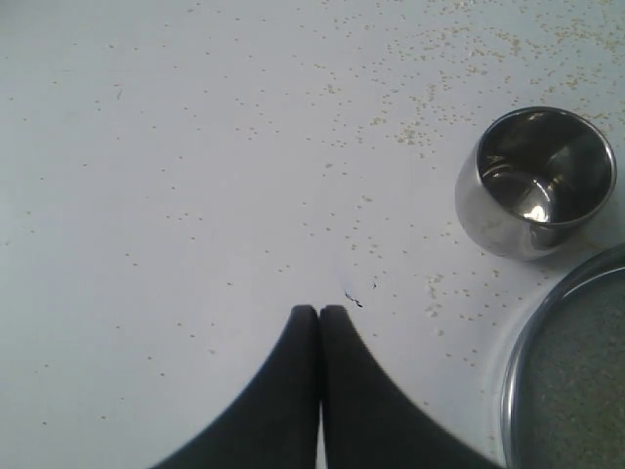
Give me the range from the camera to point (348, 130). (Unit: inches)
14.0

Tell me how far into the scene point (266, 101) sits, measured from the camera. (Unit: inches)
14.7

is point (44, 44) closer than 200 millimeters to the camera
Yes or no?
no

